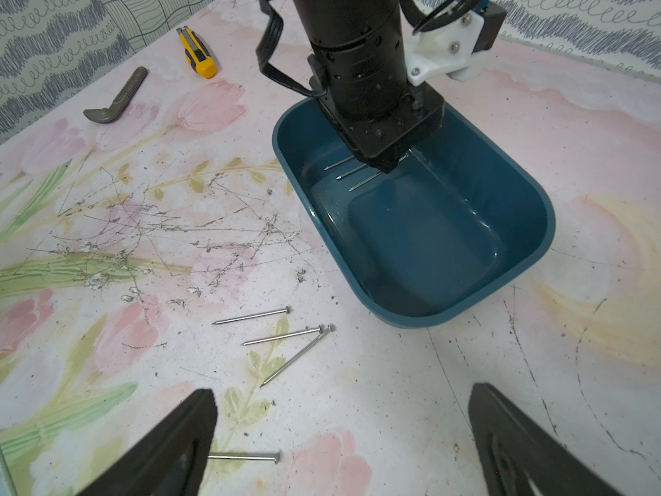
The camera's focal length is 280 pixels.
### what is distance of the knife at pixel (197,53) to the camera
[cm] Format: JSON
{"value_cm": 45}

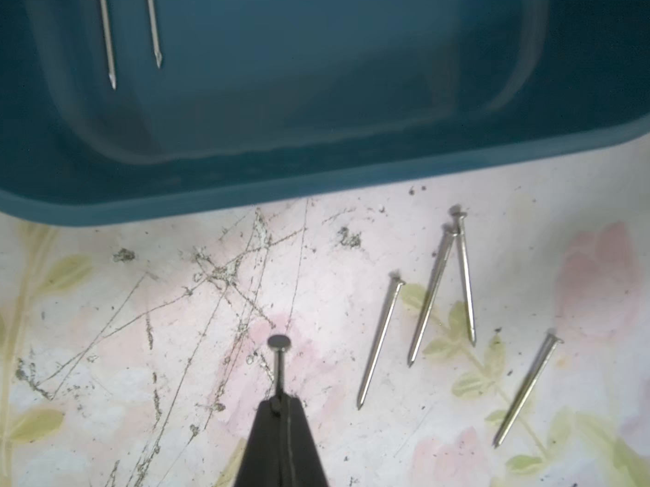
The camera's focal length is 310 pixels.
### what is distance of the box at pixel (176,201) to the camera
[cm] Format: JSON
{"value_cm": 8}

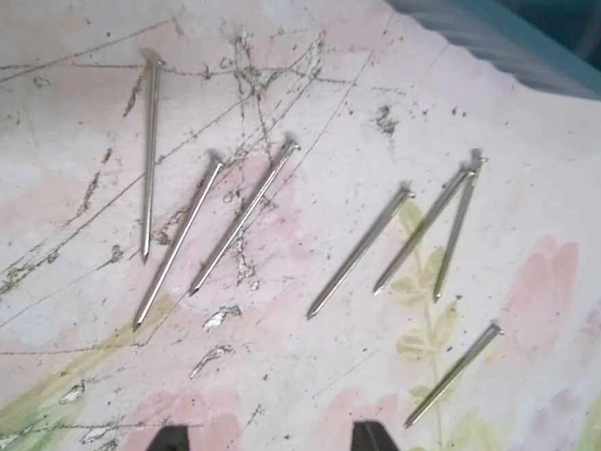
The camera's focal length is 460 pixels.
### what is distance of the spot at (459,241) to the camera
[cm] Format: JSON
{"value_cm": 25}

